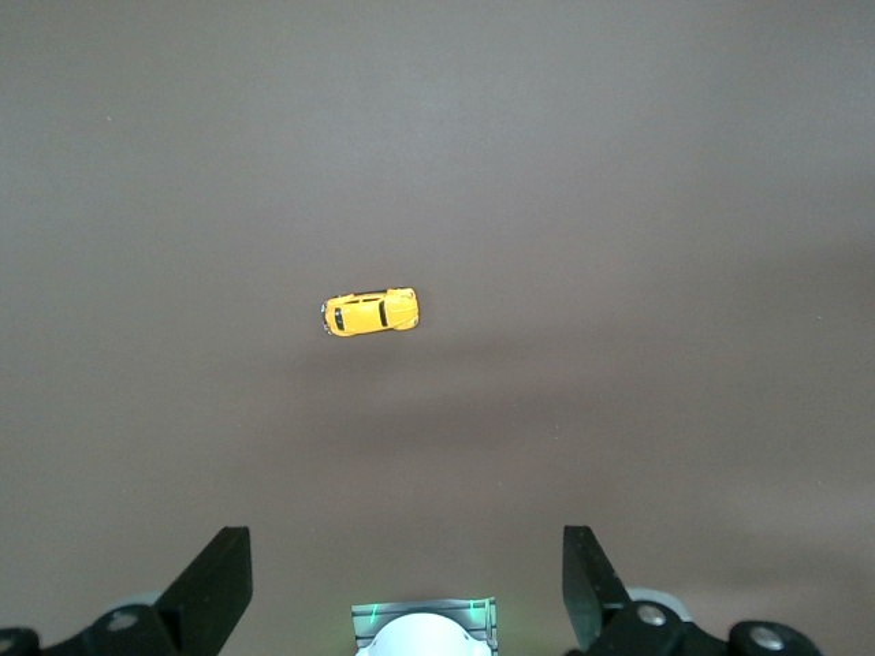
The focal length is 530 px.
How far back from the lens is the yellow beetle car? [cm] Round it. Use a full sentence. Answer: Along the camera's viewing axis, the yellow beetle car is 59 centimeters out.
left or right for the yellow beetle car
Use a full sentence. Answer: From the hand's current position, the yellow beetle car is to the left.
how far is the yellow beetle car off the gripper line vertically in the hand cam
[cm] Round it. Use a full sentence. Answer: Aligning the fingers with the yellow beetle car, as seen in the wrist camera, takes a vertical move of 5 centimeters up.
